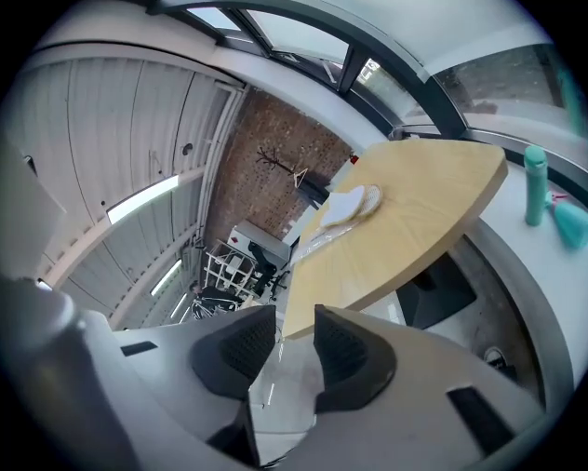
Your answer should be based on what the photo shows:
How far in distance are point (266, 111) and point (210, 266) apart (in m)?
4.05

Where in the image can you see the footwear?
(351, 203)

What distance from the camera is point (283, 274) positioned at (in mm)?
2801

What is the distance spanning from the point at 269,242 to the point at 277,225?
42.5cm

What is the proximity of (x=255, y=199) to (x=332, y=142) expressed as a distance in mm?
1849

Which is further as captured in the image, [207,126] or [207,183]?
[207,183]

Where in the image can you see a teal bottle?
[533, 184]

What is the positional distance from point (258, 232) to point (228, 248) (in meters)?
1.29

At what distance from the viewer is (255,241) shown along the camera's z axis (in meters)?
2.90

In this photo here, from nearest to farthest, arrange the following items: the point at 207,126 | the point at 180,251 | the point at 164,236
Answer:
the point at 207,126 → the point at 164,236 → the point at 180,251

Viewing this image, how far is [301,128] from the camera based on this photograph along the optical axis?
1961 millimetres

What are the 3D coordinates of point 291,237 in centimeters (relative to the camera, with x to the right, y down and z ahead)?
(-5.5, 5.6, 330.5)

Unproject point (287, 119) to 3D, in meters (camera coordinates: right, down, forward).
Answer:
(-0.115, -1.874, 1.898)

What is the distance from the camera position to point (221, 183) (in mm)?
2754

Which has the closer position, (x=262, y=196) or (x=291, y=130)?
(x=291, y=130)

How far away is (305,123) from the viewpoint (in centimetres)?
189.4

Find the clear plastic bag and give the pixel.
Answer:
(321, 241)

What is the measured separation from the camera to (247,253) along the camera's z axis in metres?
3.09

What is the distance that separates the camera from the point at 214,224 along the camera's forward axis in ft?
11.27

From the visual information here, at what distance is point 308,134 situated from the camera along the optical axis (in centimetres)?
199.6
